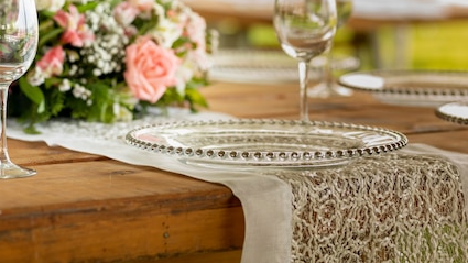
Query: Which is further off, the floral arrangement @ column 74, row 43 or the wine glass @ column 2, row 50?
a) the wine glass b) the floral arrangement
Result: b) the floral arrangement
Query: camera to the glass plate @ column 264, row 143 distance pls
a) 6.1 ft b) 13.1 ft c) 2.9 ft d) 28.1 ft
Result: a) 6.1 ft
Query: What's the end-to-end length of the glass plate @ column 264, row 143?
a) 1.6 ft b) 1.0 ft
Result: b) 1.0 ft
Query: Report the point-to-point distance between the floral arrangement @ column 74, row 43 and the wine glass @ column 2, row 50.
a) 1.1 ft b) 2.2 ft c) 0.6 ft d) 4.2 ft
Result: a) 1.1 ft
